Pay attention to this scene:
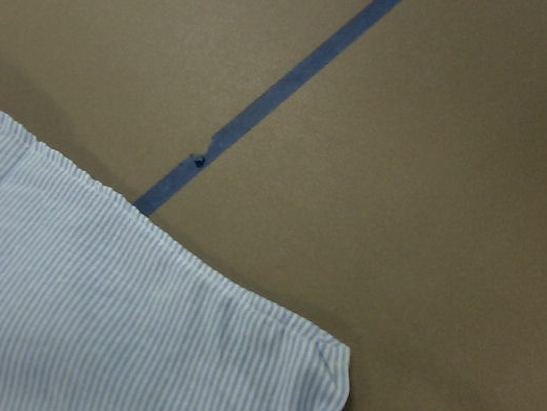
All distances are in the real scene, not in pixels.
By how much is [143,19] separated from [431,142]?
0.160 meters

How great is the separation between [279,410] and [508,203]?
110 mm

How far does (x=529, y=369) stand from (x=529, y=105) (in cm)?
10.0

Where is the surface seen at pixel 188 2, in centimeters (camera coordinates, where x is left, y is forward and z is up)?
(4.4, 24.7, 10.5)

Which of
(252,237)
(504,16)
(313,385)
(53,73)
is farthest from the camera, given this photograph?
(53,73)

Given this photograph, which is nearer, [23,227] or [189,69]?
[23,227]

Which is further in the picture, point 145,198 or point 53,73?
point 53,73

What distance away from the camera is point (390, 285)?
173 millimetres

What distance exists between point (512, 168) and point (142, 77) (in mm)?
170

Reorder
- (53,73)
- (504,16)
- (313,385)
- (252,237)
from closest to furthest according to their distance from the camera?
(313,385)
(252,237)
(504,16)
(53,73)

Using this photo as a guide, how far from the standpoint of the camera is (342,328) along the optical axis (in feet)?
0.562

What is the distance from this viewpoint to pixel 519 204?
0.580 ft

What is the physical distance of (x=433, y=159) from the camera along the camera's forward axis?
18.9 cm

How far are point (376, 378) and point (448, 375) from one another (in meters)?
0.023

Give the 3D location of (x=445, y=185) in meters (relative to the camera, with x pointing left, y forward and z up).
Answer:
(-0.066, 0.185, 0.008)

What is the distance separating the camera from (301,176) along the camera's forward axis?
19.7 centimetres

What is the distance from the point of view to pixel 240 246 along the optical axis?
187mm

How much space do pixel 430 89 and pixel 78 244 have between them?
15.7cm

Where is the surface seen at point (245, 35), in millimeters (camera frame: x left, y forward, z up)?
(14, 231, 82)

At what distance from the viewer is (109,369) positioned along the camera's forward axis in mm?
171

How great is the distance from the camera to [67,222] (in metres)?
0.195

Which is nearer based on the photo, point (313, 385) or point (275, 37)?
point (313, 385)

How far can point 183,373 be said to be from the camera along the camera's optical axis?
170mm
